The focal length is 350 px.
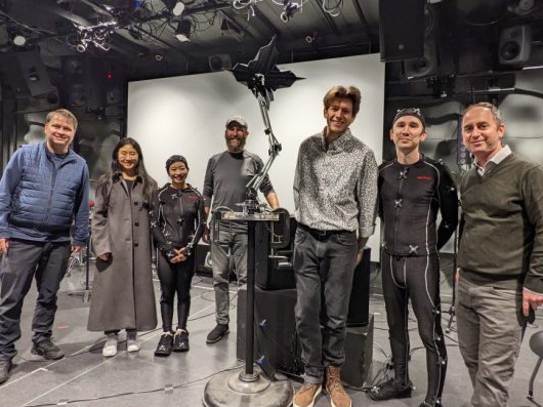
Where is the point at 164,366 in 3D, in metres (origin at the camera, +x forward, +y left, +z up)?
(2.43, 0.73, -1.11)

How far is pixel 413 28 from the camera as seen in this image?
309cm

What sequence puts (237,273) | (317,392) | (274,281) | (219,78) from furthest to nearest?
(219,78)
(237,273)
(274,281)
(317,392)

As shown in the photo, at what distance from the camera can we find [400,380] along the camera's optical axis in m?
2.06

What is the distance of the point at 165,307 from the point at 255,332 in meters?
0.73

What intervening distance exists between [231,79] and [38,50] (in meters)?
2.94

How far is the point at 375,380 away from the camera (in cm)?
228

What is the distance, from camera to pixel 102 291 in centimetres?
250

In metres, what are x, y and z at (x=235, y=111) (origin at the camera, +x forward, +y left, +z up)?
(4.92, 0.51, 1.30)

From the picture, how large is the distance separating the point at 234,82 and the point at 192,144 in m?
1.09

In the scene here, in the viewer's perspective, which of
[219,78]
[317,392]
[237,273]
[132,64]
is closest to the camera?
[317,392]

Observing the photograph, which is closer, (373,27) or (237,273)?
(237,273)

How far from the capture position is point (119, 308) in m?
2.54

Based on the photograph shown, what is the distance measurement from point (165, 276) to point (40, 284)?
83 centimetres

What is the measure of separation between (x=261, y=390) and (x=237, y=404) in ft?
0.54

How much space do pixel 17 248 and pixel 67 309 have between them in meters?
1.61

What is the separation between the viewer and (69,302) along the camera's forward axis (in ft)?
12.4

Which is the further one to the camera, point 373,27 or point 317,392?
point 373,27

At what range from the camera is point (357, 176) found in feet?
6.08

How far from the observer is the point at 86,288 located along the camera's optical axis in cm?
402

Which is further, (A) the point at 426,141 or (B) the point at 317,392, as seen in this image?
(A) the point at 426,141

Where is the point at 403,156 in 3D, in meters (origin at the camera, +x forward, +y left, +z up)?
(1.91, -0.72, 0.26)

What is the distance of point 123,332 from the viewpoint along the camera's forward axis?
3.02 meters
